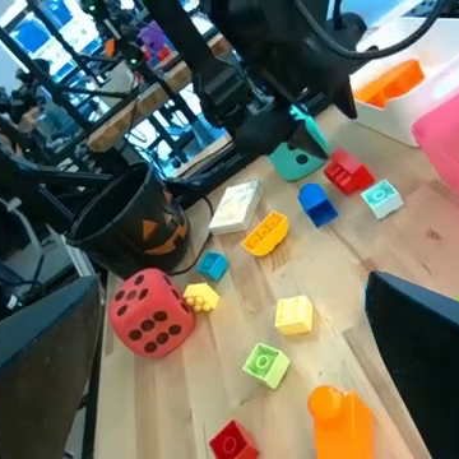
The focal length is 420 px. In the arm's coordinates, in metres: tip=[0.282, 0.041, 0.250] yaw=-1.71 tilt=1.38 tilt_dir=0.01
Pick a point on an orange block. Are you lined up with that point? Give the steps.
Orange block: pixel (339, 409)
Where the gripper would land if lowered vertically: below the picture
Error right in the picture ≈ -0.056 m
Error up in the picture ≈ 0.091 m
Picture right, in the arm's axes = (cos(yaw), sin(yaw)) = (cos(-1.71), sin(-1.71)) = (-0.139, -0.990)
Picture up, in the arm's axes = (-sin(yaw), cos(yaw)) = (0.990, -0.139)
Move = error right * picture right + error up * picture up = -0.056 * (-0.139, -0.990) + 0.091 * (0.990, -0.139) = (0.098, 0.043) m
New position = tip + move = (0.282, 0.041) + (0.098, 0.043) = (0.380, 0.084) m
Length of the move = sqrt(0.098^2 + 0.043^2) = 0.107 m
Lined up (within 0.02 m)? 0.107 >= 0.02, so no
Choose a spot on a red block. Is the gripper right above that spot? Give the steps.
Red block: pixel (348, 174)
Where the gripper would land if lowered vertically: below the picture
Error right in the picture ≈ 0.032 m
Error up in the picture ≈ 0.382 m
Picture right, in the arm's axes = (cos(yaw), sin(yaw)) = (cos(-1.71), sin(-1.71)) = (-0.139, -0.990)
Picture up, in the arm's axes = (-sin(yaw), cos(yaw)) = (0.990, -0.139)
Move = error right * picture right + error up * picture up = 0.032 * (-0.139, -0.990) + 0.382 * (0.990, -0.139) = (0.374, -0.085) m
New position = tip + move = (0.282, 0.041) + (0.374, -0.085) = (0.656, -0.044) m
Length of the move = sqrt(0.374^2 + (-0.085)^2) = 0.384 m
Lined up (within 0.02 m)? 0.384 >= 0.02, so no
